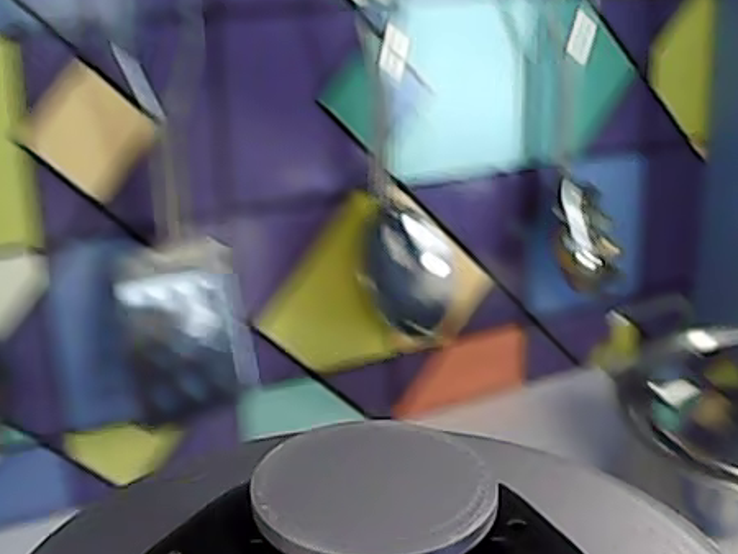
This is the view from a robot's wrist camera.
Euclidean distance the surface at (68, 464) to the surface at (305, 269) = 0.091m.
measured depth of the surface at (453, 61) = 0.328m.
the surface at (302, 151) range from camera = 0.313m.
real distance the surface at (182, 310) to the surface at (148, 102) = 0.057m.
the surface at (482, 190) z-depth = 0.349m.
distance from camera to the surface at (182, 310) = 0.296m.
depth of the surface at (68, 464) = 0.307m.
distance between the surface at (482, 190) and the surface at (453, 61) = 0.045m.
